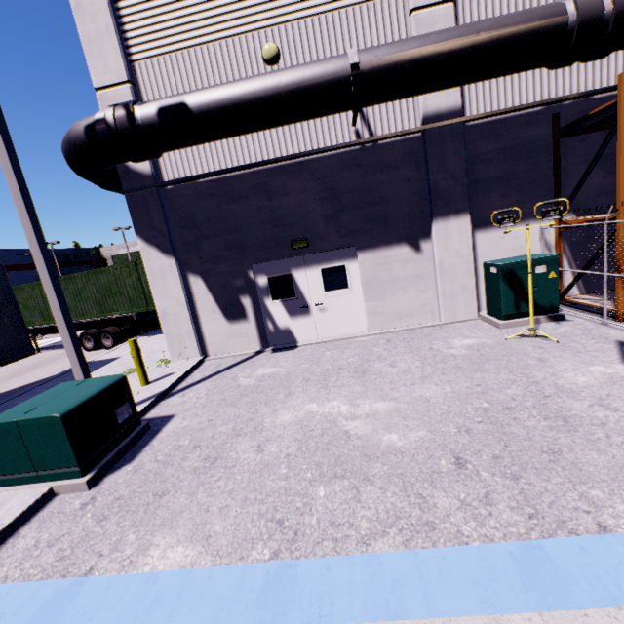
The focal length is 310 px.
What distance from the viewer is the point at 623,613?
6.59ft

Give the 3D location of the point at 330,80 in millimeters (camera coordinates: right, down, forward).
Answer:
(370, -4752, 6402)

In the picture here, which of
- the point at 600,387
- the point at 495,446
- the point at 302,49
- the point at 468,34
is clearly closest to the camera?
the point at 495,446

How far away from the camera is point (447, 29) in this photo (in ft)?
20.6

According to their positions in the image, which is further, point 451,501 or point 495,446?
point 495,446

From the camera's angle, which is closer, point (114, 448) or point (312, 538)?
point (312, 538)

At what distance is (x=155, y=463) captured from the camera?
464cm

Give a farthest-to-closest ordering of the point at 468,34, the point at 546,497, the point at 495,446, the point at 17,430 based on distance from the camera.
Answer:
the point at 468,34 → the point at 17,430 → the point at 495,446 → the point at 546,497

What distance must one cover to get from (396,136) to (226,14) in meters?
5.10

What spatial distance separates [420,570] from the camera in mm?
2480

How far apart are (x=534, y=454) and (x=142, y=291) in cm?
1385

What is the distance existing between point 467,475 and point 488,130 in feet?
26.8

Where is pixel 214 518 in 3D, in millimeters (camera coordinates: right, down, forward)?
(-1078, 2269, 3434)

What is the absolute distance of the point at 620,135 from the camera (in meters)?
5.96

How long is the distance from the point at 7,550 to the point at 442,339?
7.98 meters

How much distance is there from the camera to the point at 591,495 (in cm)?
290

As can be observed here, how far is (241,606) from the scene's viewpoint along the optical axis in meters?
2.46

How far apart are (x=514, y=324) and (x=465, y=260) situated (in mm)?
1985

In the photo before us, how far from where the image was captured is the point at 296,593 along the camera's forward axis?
248 cm

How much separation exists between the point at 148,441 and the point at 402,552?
445 centimetres

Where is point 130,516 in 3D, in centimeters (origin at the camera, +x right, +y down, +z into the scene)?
(-215, 241, 369)

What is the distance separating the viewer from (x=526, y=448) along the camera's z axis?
143 inches
